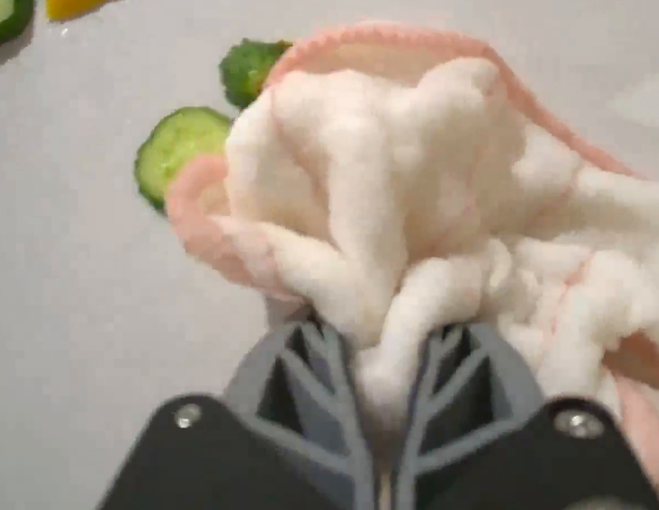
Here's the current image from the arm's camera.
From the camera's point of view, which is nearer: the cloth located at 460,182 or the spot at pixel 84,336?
The cloth located at 460,182
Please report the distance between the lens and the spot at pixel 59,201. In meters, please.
0.133 meters
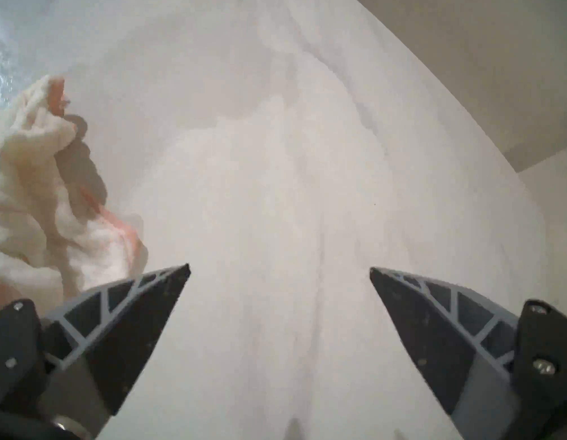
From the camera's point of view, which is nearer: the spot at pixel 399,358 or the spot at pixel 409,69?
The spot at pixel 399,358
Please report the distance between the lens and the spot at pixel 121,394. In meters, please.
0.071 meters
